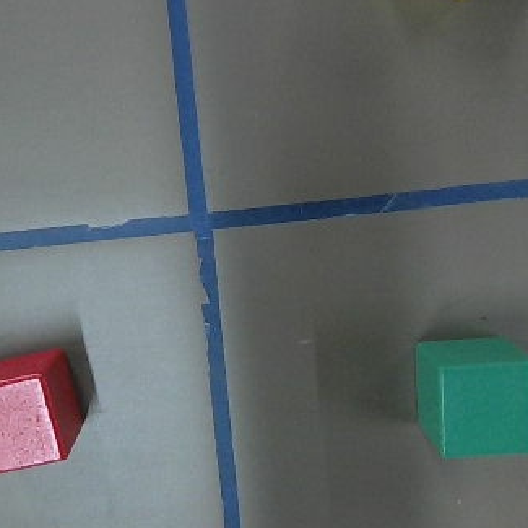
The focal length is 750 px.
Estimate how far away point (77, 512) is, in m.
0.456
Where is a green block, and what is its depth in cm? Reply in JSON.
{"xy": [475, 384], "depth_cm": 37.7}
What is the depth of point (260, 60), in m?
0.402
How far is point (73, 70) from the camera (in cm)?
40.7
